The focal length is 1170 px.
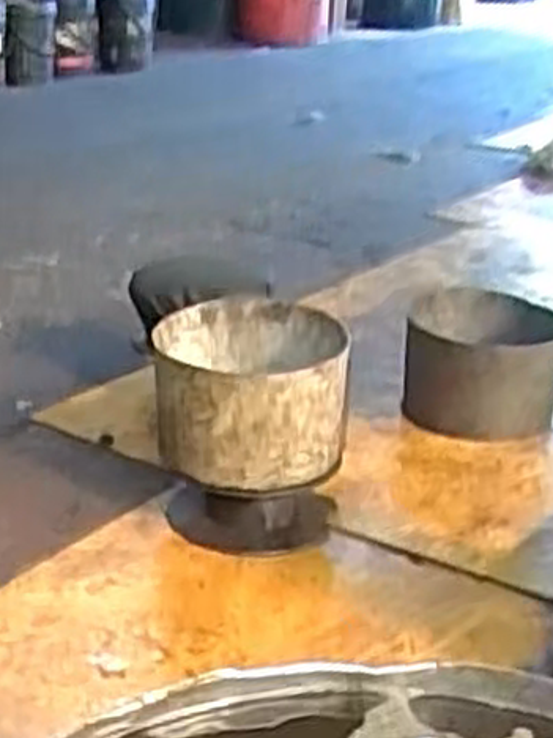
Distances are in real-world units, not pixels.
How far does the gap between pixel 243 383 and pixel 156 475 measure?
394 mm

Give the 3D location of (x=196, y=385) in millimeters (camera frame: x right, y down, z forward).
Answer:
(-109, 23, 1595)

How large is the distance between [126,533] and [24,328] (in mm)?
872

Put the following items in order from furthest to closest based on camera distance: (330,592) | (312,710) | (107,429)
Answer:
(107,429) → (330,592) → (312,710)

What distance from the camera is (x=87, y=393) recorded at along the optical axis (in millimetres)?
2123

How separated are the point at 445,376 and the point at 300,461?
1.800 ft

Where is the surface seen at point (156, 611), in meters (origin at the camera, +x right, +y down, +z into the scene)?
(-0.164, 0.331, 1.575)

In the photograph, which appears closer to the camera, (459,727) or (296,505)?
(459,727)

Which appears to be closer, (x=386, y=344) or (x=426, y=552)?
(x=426, y=552)

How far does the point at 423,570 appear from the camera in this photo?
5.524 feet

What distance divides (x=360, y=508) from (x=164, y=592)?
0.377m

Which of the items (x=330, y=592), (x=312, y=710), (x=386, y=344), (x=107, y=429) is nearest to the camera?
(x=312, y=710)

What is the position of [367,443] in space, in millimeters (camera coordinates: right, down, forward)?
(157, 130, 2029)

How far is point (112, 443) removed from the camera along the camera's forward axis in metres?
1.995

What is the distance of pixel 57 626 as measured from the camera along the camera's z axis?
1490 mm

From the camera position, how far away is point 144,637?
5.035 feet

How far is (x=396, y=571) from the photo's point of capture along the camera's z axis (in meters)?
1.684

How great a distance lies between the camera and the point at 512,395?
2.050m

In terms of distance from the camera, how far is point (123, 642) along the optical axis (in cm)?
150.9

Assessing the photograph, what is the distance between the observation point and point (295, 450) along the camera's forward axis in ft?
5.388

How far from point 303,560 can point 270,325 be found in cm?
37.8

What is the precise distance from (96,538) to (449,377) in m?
0.757
